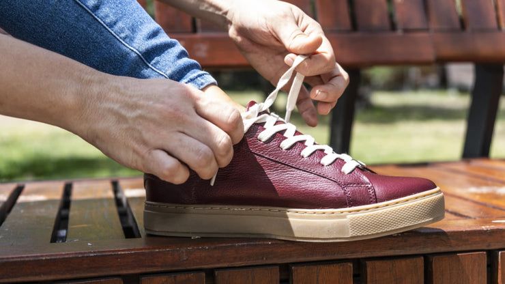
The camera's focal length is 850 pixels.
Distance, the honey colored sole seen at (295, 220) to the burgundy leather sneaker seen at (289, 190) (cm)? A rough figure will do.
roughly 3 cm
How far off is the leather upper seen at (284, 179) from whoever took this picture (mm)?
About 812 mm from the camera.
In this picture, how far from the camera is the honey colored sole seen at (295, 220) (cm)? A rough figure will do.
Estimated at 80 cm.
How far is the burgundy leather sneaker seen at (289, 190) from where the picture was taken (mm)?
Approximately 809 mm.
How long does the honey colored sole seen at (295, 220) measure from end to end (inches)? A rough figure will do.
close to 11 in
